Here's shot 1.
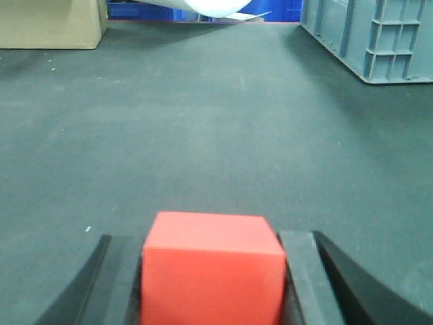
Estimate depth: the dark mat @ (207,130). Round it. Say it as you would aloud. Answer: seventy centimetres
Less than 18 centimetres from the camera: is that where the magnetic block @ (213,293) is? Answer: yes
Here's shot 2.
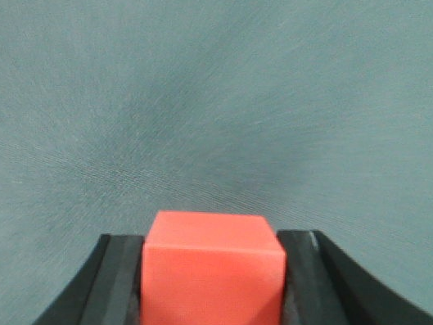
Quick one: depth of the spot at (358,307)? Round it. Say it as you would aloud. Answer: eight centimetres
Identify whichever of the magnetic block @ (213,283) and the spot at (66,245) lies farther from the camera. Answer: the spot at (66,245)
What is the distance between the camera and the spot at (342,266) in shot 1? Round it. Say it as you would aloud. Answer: nine centimetres
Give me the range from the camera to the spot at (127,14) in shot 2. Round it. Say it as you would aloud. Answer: twenty-seven centimetres
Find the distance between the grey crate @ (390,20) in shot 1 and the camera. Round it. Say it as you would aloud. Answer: seventy-nine centimetres
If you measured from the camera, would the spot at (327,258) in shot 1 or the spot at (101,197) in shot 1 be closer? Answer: the spot at (327,258) in shot 1
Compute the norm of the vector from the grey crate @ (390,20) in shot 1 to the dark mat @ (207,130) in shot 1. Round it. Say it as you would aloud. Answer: forty-three centimetres
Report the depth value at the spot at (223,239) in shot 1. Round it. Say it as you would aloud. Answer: ten centimetres
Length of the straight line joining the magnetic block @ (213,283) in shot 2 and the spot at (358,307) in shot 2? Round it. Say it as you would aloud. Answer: three centimetres
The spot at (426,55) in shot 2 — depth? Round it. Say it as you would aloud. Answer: twenty-seven centimetres
